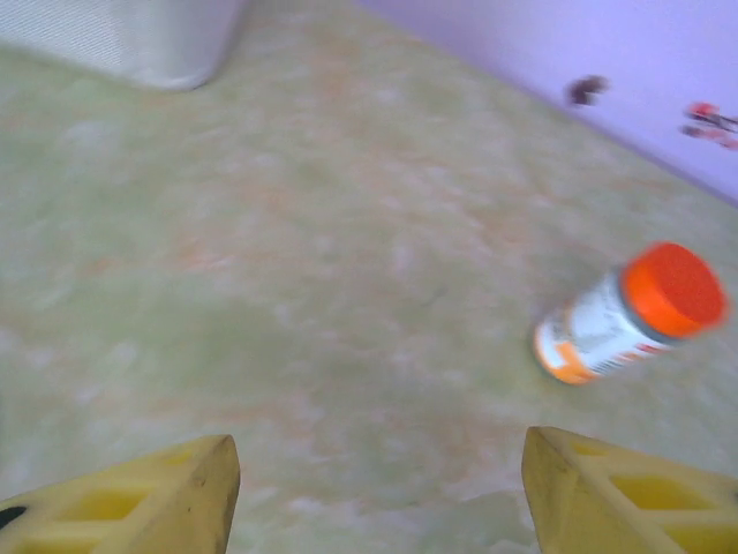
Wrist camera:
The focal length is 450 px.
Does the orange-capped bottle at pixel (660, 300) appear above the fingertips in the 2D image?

Yes.

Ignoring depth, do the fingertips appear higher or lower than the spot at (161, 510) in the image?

Higher.

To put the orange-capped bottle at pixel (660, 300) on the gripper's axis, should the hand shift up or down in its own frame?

Down.

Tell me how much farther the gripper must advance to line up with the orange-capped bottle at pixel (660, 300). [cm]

13.8 cm.

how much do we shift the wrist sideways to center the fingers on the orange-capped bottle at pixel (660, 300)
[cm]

Right by 14.9 cm.

